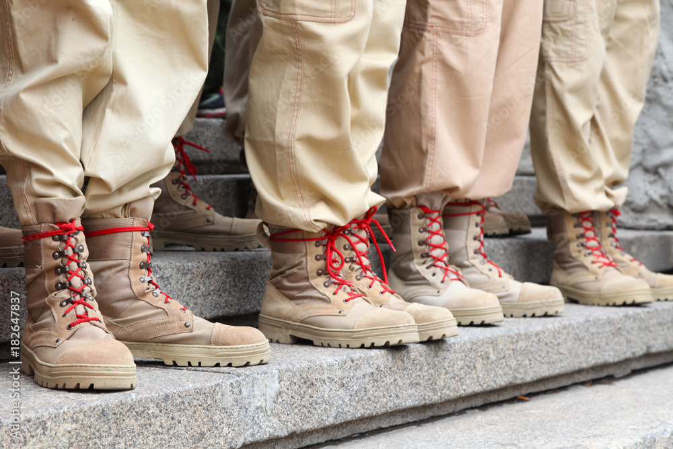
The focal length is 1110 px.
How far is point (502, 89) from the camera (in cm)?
229.0
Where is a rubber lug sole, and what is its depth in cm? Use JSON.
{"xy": [337, 334], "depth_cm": 186.5}
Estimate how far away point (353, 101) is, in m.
1.92
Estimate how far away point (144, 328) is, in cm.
170.5
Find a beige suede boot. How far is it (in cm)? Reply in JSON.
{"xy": [156, 306], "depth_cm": 171.6}
